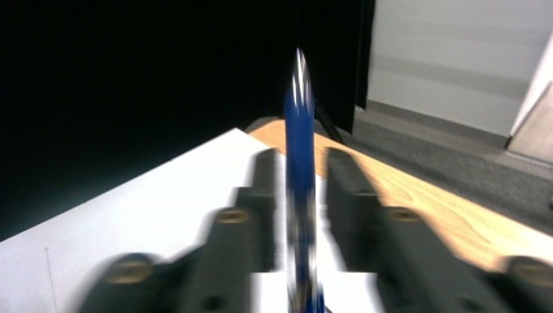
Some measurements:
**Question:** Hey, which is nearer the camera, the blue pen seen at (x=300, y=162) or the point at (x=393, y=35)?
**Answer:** the blue pen seen at (x=300, y=162)

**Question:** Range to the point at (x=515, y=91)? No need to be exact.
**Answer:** ~125 cm

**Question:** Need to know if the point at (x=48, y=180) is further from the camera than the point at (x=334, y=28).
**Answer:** nope

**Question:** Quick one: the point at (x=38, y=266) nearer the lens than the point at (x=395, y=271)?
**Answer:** nope

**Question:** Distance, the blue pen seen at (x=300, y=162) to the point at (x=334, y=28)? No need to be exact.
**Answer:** ~120 cm

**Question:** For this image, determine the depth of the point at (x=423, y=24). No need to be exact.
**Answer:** ~139 cm

